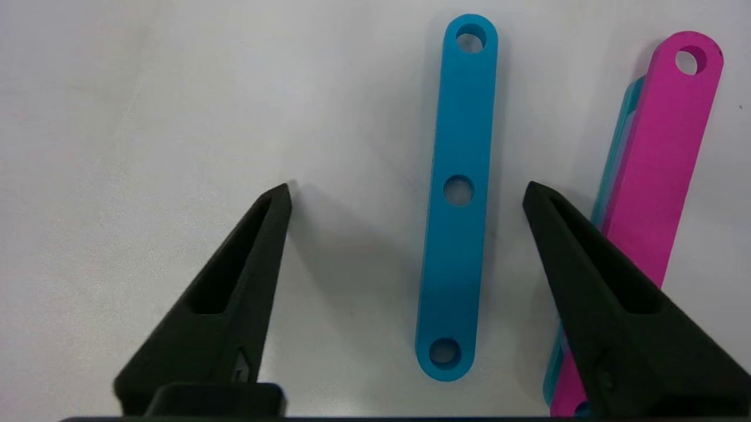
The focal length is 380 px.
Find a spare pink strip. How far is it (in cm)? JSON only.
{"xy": [657, 175], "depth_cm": 11.5}
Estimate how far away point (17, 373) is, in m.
0.12
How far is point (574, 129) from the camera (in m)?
0.13
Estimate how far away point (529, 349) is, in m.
0.12
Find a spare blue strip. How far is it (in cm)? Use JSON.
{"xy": [454, 199], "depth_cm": 12.4}
